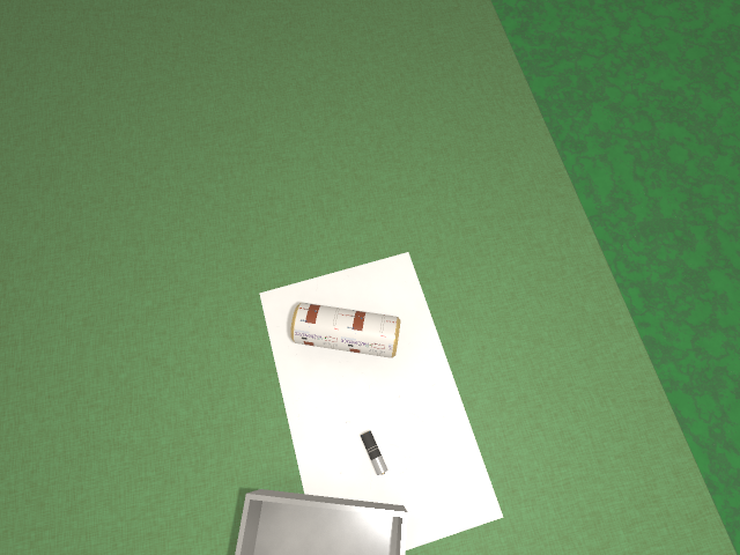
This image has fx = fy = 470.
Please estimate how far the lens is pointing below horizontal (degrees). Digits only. 69
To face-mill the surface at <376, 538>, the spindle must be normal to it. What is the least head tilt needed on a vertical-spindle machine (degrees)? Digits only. 0
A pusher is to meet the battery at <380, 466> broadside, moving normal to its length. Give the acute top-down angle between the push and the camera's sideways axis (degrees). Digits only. 24
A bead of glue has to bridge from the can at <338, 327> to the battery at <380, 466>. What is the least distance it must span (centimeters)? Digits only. 9
